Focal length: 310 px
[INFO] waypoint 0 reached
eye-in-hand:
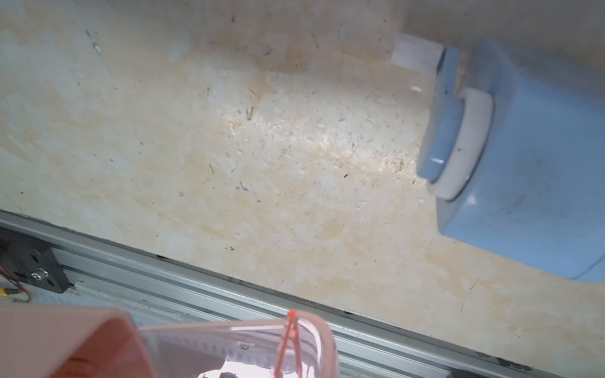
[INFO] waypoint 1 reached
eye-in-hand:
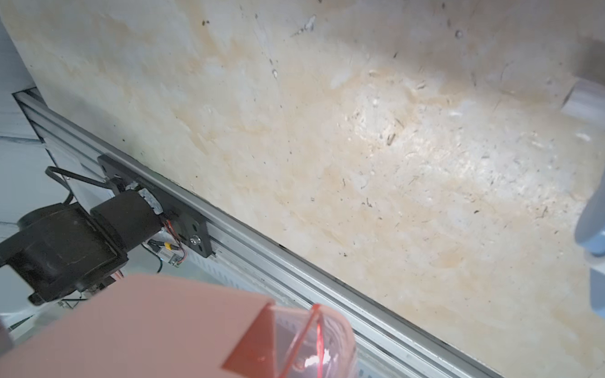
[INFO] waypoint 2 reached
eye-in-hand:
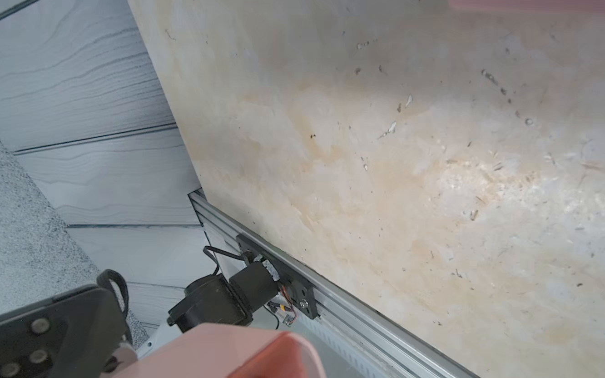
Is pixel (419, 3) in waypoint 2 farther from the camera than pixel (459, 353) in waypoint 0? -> no
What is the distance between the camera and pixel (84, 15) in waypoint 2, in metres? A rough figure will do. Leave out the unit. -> 0.53
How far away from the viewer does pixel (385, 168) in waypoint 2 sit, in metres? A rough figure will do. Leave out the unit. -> 0.23
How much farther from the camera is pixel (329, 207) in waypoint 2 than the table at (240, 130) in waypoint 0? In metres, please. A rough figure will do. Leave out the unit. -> 0.11
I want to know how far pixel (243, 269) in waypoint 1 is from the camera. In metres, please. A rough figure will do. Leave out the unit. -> 0.39
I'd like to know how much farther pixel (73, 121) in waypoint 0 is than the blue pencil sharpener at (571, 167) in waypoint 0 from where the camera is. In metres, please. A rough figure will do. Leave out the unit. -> 0.15
